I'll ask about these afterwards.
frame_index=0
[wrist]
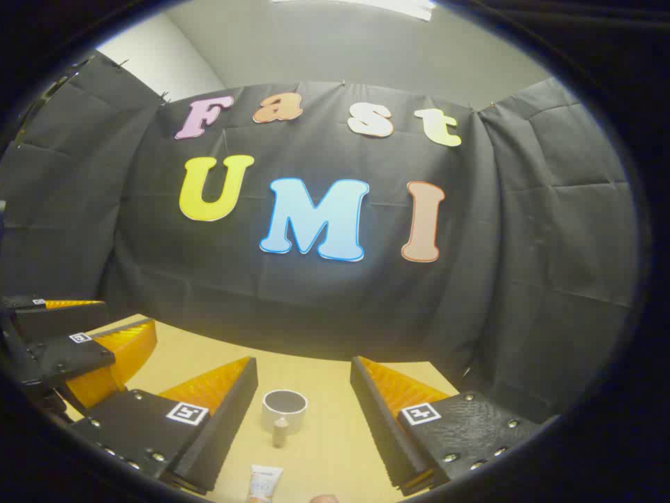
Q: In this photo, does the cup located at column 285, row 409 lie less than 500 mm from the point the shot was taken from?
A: Yep
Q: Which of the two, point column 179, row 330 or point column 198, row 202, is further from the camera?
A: Point column 198, row 202 is further away.
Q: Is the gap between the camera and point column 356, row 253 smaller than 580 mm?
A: Nope
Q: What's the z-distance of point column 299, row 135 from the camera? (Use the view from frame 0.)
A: About 774 mm.
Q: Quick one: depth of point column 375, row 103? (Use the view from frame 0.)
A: The depth is 817 mm.
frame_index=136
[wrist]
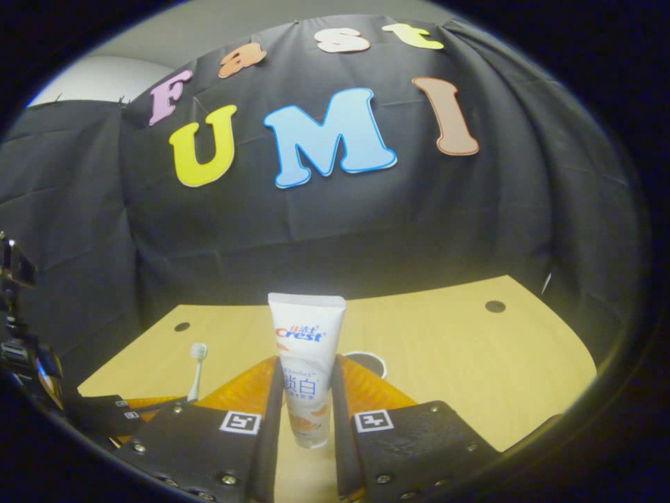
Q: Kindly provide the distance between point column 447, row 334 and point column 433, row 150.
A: 520 mm
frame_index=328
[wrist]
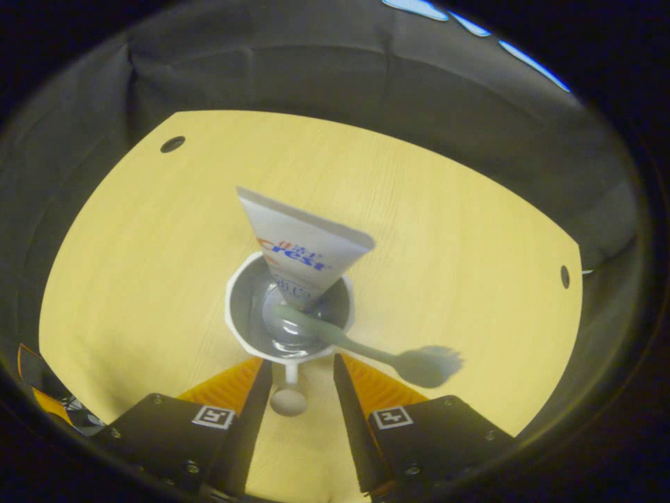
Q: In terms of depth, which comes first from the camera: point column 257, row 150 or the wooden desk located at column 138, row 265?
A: The wooden desk located at column 138, row 265 is nearer the lens.
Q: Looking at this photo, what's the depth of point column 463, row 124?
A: 305 mm.
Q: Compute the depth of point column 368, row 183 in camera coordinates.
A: Somewhere near 286 mm.
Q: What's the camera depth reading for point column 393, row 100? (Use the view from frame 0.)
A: Somewhere near 824 mm.
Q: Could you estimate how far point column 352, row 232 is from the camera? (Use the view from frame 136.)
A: It's about 611 mm away.
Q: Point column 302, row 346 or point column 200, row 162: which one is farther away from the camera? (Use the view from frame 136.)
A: point column 200, row 162
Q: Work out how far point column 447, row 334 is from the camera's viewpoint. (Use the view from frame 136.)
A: 376 mm.
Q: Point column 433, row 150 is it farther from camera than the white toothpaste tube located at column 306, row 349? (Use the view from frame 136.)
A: Yep
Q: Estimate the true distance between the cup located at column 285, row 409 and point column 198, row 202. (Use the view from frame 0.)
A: Somewhere around 794 mm.
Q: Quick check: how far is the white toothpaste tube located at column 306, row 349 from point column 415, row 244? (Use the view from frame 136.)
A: approx 551 mm
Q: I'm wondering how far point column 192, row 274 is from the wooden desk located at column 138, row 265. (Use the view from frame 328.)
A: Around 94 mm.
